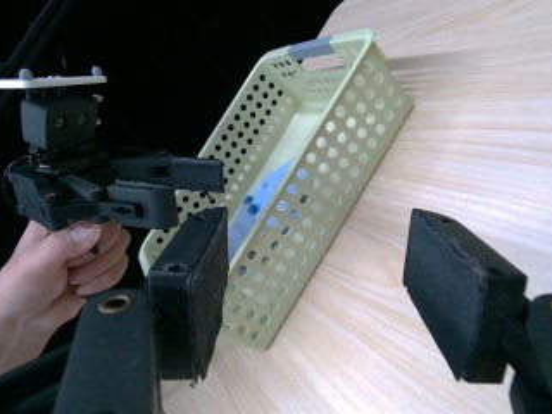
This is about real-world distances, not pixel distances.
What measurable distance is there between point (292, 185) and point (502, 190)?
0.487 ft

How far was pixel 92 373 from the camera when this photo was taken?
44mm

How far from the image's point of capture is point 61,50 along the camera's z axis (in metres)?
0.825

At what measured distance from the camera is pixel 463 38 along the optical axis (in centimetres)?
34.0

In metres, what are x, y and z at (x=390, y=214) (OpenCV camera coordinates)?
(0.094, 0.006, 0.304)

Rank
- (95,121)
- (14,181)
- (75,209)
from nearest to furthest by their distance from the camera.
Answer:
(75,209) < (14,181) < (95,121)

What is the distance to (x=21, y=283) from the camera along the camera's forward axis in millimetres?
253

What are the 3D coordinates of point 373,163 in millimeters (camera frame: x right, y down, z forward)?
(88, -40, 336)

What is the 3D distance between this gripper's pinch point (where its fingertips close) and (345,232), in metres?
0.227

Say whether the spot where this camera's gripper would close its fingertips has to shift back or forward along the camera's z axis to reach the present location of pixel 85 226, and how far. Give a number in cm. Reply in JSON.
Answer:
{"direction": "forward", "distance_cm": 11.2}

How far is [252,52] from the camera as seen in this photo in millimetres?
991

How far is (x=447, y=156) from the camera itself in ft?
0.950

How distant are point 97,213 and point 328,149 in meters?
0.179

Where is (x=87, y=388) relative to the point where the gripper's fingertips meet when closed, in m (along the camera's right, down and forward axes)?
(-0.032, 0.014, -0.070)

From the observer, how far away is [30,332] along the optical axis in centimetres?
27.9

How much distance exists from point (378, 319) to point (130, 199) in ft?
0.606

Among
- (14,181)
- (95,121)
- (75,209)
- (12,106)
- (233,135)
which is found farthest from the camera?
(12,106)

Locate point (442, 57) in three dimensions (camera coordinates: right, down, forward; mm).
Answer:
(157, -141, 349)

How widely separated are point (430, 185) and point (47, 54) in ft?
2.852

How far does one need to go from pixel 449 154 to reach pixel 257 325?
0.682 ft

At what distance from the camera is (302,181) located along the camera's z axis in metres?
0.300

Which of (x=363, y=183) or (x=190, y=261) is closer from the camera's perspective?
(x=190, y=261)

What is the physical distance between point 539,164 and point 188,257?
0.249m

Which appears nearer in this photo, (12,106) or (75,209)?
(75,209)

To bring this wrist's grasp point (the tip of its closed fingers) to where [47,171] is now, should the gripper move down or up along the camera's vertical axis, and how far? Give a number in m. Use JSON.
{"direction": "up", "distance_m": 0.029}

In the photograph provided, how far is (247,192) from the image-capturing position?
19.50 inches

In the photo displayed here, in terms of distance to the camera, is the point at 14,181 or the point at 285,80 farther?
the point at 285,80
